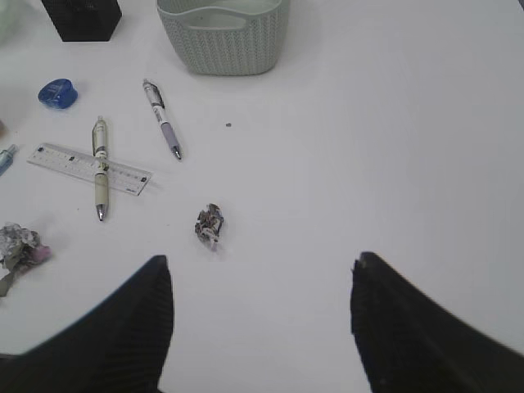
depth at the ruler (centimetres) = 43.5
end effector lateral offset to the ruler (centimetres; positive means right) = -18.7
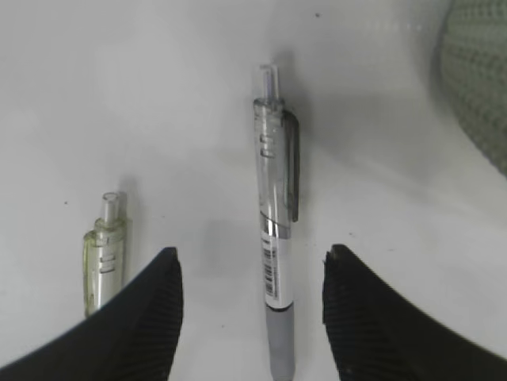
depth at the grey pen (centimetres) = 13.1
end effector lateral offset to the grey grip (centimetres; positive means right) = +1.2
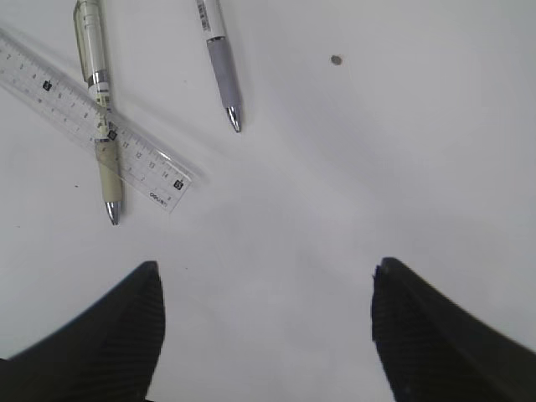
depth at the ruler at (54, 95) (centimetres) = 25.2
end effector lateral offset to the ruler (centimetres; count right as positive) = -12.5
